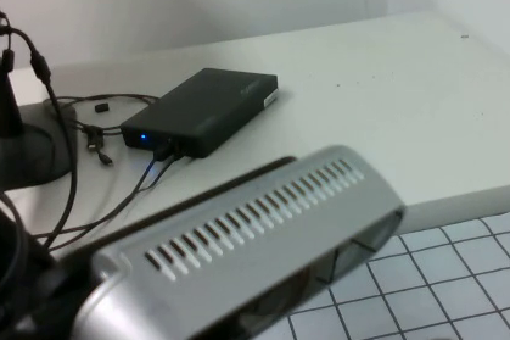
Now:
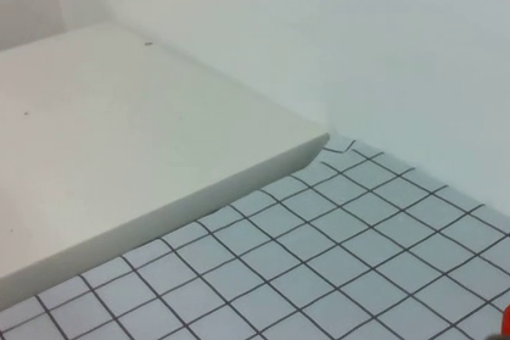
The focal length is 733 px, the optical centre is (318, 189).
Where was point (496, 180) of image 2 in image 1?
out of view
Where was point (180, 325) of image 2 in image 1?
[444, 320]
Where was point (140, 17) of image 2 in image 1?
[463, 8]
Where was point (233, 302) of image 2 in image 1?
[504, 312]
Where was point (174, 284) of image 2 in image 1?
[446, 277]
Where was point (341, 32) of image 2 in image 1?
out of view
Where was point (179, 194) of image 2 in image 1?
[467, 188]
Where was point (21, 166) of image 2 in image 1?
[324, 131]
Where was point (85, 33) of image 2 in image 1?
[406, 18]
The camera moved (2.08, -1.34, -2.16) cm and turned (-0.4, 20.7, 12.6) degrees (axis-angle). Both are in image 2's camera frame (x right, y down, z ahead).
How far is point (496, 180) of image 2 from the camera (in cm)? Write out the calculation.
Match in image 1: out of view, so can't triangulate
Depth ≈ 65.1 cm
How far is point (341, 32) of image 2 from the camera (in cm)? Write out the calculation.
Match in image 1: out of view, so can't triangulate
Depth ≈ 71.2 cm
